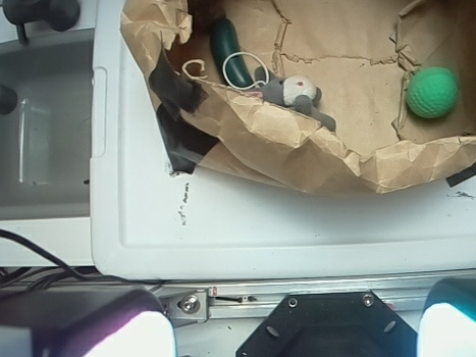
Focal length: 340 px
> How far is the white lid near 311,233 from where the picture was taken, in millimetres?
About 292 millimetres
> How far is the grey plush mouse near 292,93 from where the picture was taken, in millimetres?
About 253 millimetres
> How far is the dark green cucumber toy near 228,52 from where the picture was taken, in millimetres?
About 278 millimetres
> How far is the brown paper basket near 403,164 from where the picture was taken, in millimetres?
About 190 millimetres
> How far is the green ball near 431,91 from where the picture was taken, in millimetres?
About 270 millimetres
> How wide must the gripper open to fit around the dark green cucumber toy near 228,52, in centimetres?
About 2.4 centimetres
